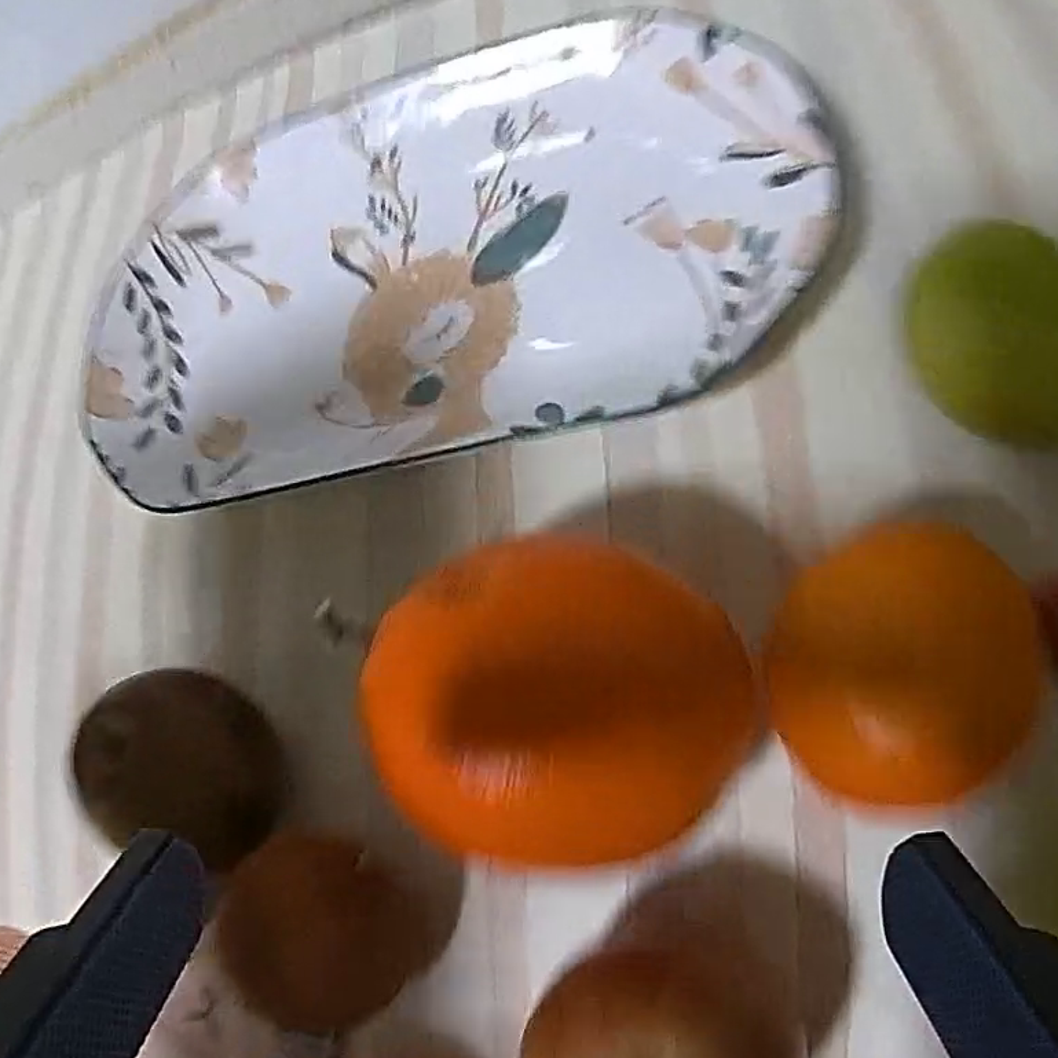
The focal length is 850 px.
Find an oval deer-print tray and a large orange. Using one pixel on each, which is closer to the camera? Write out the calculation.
Oval deer-print tray: pixel (658, 120), depth: about 22.9 cm
Large orange: pixel (555, 698), depth: about 15.8 cm
Comparison: 15.8 < 22.9
Closer: large orange
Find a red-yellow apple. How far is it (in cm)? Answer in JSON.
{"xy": [658, 1055], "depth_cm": 14.7}
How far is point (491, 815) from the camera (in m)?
0.162
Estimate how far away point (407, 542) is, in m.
0.241
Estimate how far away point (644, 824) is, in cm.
16.2
